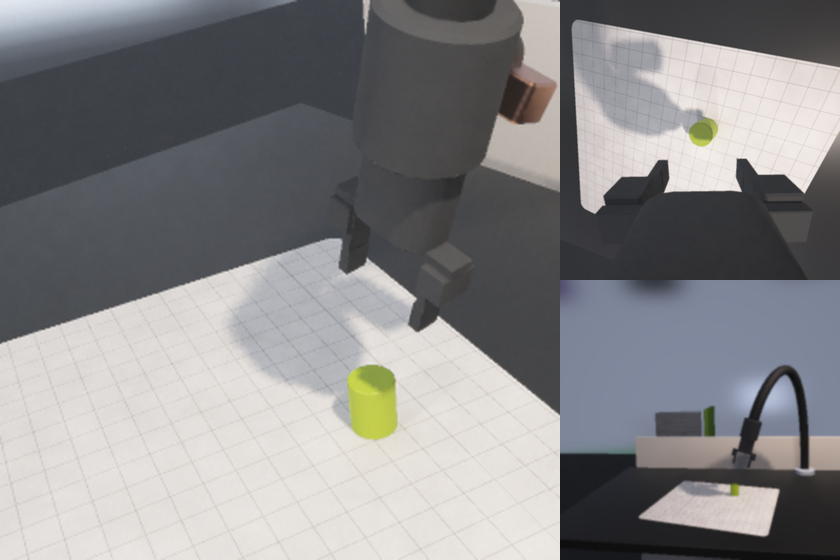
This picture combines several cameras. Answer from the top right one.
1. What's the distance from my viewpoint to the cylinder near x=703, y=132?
I'd estimate 0.197m.
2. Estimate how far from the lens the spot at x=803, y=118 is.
Depth: 0.197m.
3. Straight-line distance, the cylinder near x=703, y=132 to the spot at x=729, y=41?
Roughly 0.121m in a straight line.
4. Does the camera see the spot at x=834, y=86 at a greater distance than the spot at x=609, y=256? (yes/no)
no
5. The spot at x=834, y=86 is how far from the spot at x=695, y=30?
Looks like 0.183m.
